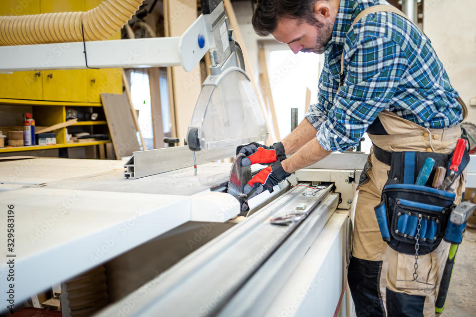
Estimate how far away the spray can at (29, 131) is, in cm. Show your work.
Opposite edges: (28, 112), (29, 145)
Physical span ≈ 32.4 cm
Span in the image = √((29 − 28)² + (145 − 112)²) = 33 px
Focal length ≈ 320 px
Depth = focal length × physical span ÷ span in the image = 320 × 32.4 ÷ 33 = 314.2 cm
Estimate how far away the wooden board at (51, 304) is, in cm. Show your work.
Opposite edges: (41, 304), (60, 304)
Physical span ≈ 10.9 cm
Span in the image = 60 − 41 = 19 px
Depth = focal length × physical span ÷ span in the image = 320 × 10.9 ÷ 19 = 183.6 cm
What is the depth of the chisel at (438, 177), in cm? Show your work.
Opposite edges: (442, 166), (435, 188)
Physical span ≈ 7.7 cm
Span in the image = √((442 − 435)² + (188 − 166)²) = 23 px
Depth = focal length × physical span ÷ span in the image = 320 × 7.7 ÷ 23 = 107.1 cm
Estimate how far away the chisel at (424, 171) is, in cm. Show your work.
Opposite edges: (431, 157), (419, 185)
Physical span ≈ 10.3 cm
Span in the image = √((431 − 419)² + (185 − 157)²) = 30 px
Depth = focal length × physical span ÷ span in the image = 320 × 10.3 ÷ 30 = 109.9 cm
